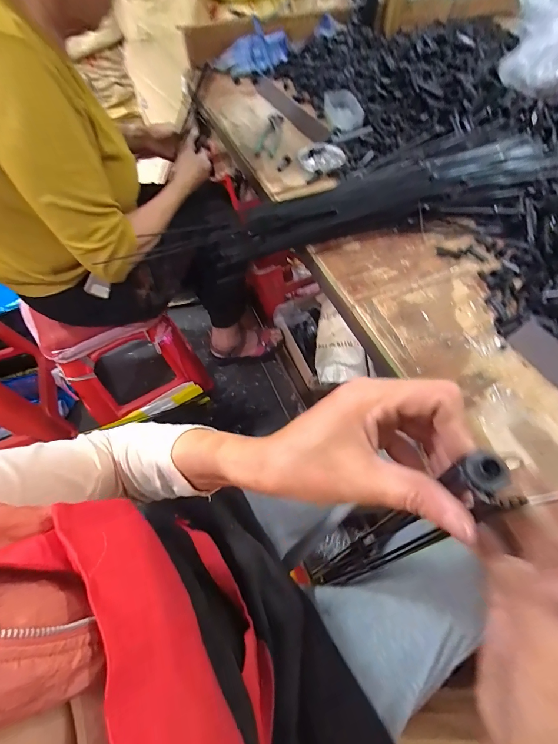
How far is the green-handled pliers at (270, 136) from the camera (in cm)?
75.7
